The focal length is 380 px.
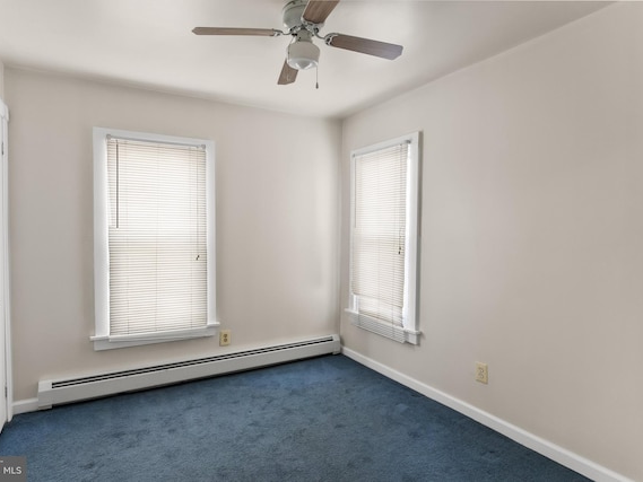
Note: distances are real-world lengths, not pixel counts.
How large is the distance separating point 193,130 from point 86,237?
1252 mm

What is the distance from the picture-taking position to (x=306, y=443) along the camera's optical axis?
2360 millimetres

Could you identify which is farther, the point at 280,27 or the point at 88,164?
the point at 88,164

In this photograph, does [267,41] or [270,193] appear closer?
[267,41]

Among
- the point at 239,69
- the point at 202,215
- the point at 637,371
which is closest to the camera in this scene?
the point at 637,371

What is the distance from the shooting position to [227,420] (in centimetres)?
261

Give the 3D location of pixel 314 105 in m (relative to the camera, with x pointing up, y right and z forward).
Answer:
(1.28, -0.07, 3.55)

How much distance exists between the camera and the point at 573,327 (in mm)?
2160

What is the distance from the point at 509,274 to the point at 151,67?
9.30 feet

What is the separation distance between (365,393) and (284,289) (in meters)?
1.27

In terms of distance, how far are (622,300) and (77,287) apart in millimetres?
3539

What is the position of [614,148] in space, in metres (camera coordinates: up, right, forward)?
(0.48, 1.50, 1.98)

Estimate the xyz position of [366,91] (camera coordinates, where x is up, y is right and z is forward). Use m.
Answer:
(1.26, 0.38, 3.19)

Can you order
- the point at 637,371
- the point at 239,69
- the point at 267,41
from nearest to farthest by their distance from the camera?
the point at 637,371 → the point at 267,41 → the point at 239,69

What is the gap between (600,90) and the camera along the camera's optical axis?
2.03 meters

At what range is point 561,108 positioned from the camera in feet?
7.21

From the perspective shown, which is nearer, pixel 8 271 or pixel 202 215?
pixel 8 271

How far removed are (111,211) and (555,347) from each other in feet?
10.6

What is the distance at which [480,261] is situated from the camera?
8.73 ft

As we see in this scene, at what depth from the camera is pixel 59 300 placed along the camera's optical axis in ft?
9.19

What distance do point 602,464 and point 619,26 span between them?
2.28 meters

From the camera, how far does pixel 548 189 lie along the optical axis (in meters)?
2.26

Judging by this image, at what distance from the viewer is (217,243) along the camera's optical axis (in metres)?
3.42
